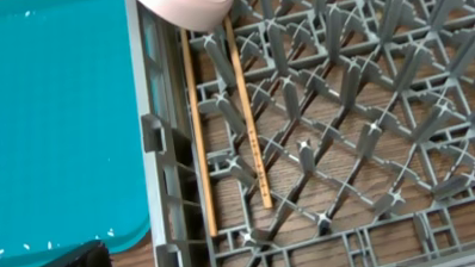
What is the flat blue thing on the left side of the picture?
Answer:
A blue plastic tray
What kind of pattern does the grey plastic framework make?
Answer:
A criss-cross lattice
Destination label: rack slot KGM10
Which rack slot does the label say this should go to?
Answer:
The label says it should go to rack slot KGM10.
How far off are the gripper fingertips from the chopsticks seen at (247, 115), in m? Digits only.
Answer:
0.273
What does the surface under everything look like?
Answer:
It looks like a brown wooden surface with visible grain.
